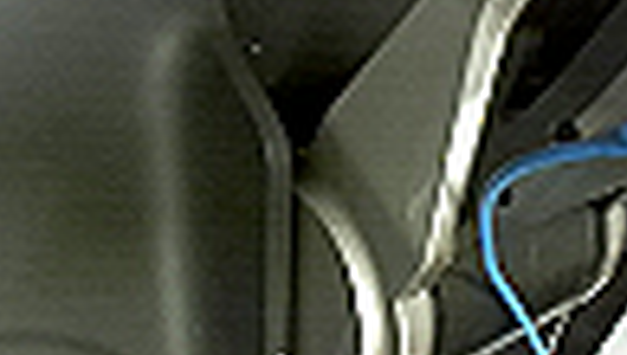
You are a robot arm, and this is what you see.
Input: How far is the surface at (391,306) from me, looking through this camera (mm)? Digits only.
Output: 215
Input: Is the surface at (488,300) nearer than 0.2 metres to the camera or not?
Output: no
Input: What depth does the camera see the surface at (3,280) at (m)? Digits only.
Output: 0.222
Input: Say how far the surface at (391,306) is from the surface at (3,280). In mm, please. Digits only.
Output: 141
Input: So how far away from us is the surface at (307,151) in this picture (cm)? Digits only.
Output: 24.2
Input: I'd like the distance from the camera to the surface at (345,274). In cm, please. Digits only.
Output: 22.1
